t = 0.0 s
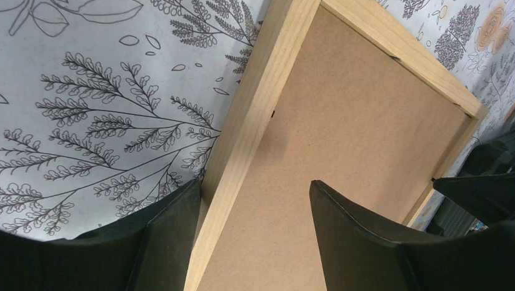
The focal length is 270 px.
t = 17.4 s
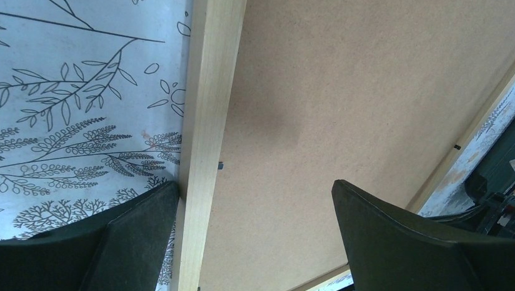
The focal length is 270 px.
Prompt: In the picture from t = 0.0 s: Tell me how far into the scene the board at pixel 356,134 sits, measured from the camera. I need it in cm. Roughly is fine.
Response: roughly 20 centimetres

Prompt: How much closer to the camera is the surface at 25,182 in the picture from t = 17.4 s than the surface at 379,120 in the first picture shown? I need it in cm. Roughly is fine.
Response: 10 centimetres

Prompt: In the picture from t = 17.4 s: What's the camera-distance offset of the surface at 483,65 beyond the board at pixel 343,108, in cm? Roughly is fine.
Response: roughly 7 centimetres

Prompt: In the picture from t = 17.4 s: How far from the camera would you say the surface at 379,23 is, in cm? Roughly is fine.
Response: roughly 15 centimetres

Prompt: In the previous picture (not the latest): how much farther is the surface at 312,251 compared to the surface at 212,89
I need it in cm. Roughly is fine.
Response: roughly 12 centimetres

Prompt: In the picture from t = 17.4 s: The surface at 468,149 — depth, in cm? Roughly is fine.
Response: roughly 37 centimetres

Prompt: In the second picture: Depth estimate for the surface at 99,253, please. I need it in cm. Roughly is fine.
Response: roughly 8 centimetres

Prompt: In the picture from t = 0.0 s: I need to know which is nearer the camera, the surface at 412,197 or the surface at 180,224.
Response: the surface at 180,224

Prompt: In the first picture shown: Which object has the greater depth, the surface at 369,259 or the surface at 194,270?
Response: the surface at 194,270

